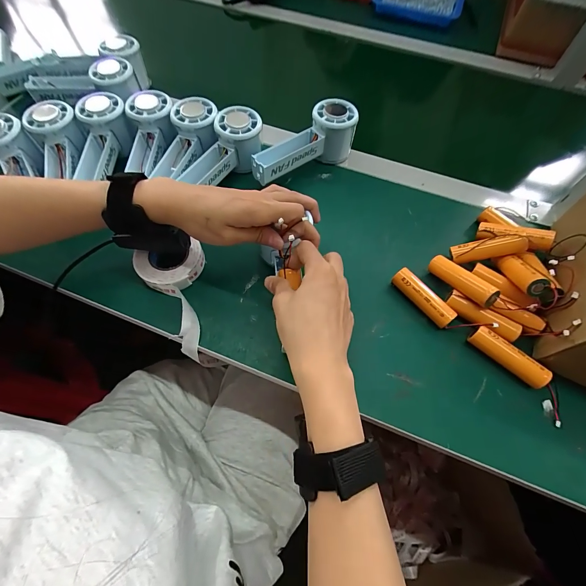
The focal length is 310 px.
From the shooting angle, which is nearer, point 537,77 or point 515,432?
point 515,432

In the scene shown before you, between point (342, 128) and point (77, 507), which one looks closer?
point (77, 507)

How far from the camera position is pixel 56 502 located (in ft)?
0.552

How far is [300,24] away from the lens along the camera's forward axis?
2.014 feet

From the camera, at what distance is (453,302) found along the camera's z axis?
1.049 feet

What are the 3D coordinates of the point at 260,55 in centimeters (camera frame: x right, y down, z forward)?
(-8.0, -59.2, 77.6)

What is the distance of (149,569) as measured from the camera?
16.8cm

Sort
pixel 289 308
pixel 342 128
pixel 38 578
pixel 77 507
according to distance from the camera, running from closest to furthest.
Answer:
pixel 38 578, pixel 77 507, pixel 289 308, pixel 342 128

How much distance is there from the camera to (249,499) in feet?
1.272

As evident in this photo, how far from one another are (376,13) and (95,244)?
689 millimetres

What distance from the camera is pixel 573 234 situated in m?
0.312

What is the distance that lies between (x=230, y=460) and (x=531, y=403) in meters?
0.349

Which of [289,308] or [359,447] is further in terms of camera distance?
[289,308]

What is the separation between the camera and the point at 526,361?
11.45 inches

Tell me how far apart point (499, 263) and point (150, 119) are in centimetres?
44.2

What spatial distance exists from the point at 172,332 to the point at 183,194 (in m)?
0.135

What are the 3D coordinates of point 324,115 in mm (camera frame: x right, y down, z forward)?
(40, -221, 387)

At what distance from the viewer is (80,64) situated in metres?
0.449

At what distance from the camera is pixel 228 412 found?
1.468 ft

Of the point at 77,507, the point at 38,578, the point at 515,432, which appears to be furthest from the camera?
the point at 515,432

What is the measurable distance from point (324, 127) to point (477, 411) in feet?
1.157

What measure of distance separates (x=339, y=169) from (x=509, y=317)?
27.2 centimetres

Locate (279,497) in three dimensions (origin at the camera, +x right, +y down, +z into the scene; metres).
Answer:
(-0.018, 0.268, 0.409)
